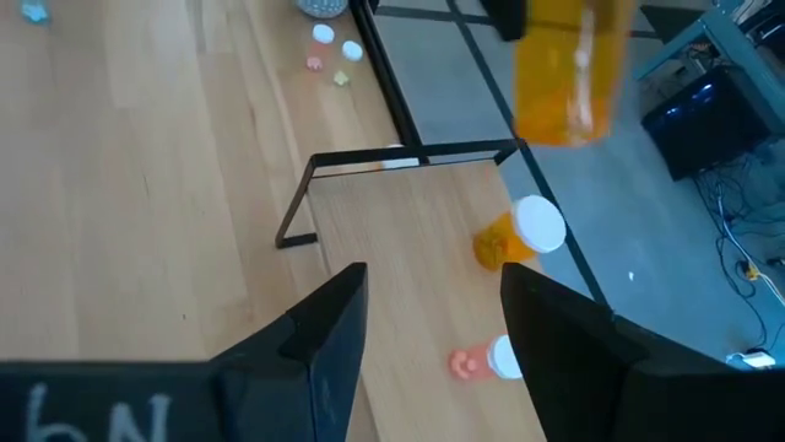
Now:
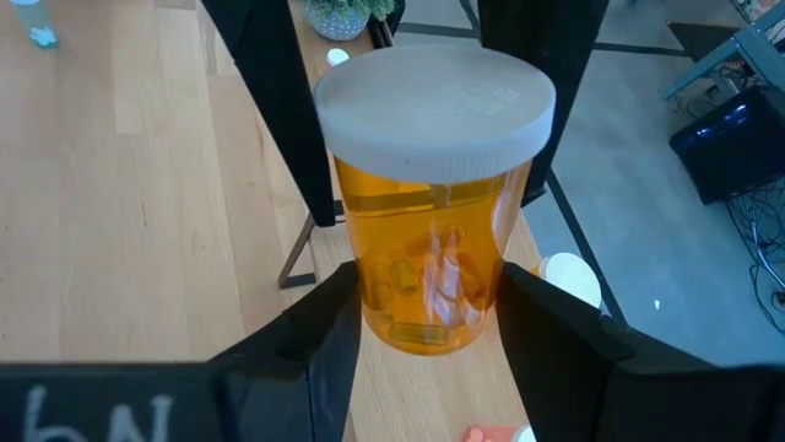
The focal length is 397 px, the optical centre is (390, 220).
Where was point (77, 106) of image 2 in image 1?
[73, 81]
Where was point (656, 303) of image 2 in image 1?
[631, 275]
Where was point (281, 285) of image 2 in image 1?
[278, 246]
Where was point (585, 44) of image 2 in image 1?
moved
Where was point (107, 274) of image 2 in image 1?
[114, 238]
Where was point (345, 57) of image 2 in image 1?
[330, 32]
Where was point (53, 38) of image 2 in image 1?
[44, 14]
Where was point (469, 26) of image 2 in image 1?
[446, 8]
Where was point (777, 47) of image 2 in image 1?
[741, 28]
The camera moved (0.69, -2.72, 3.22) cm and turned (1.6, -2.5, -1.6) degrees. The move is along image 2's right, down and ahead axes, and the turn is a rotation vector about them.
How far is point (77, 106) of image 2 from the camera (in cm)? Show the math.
Same point in image 1: (73, 81)
Lens distortion: small
Without the rotation = (73, 81) rotated by (-1.6, 2.5, 1.6) degrees = (107, 89)
Shift in x = 107 − 77 = 30 px
Pixels from centre = 107 − 390 = -283 px
Depth = (focal length × move right − pixels from centre × move ahead) / shift = (397 × 0.69 − (-283) × 3.22) / 30 = (273.93 − (-911.26)) / 30 = 1185.19 / 30 = 39.5 cm
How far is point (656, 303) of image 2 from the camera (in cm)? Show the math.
Same point in image 1: (631, 275)
Lens distortion: small
Without the rotation = (631, 275) rotated by (-1.6, 2.5, 1.6) degrees = (655, 295)
Shift in y = 295 − 303 = -8 px, too small to triangulate
Depth ≈ 174.4 cm
